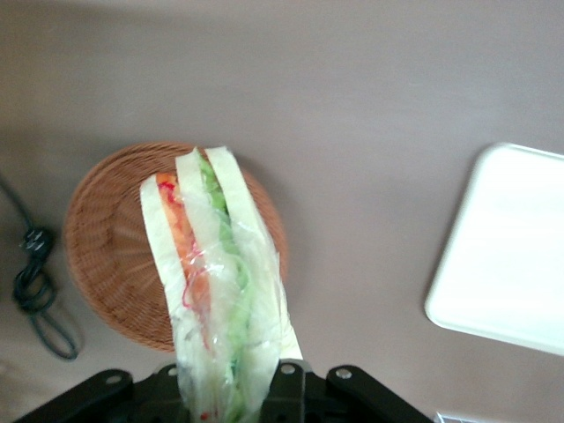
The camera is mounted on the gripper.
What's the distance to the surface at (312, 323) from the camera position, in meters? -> 0.516 meters
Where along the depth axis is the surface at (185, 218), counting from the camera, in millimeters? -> 146 millimeters
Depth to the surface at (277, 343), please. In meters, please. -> 0.133 meters
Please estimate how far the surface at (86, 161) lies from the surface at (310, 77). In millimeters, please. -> 327 millimeters
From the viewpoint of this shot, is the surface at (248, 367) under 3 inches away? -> no
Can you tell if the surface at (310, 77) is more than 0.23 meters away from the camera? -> yes
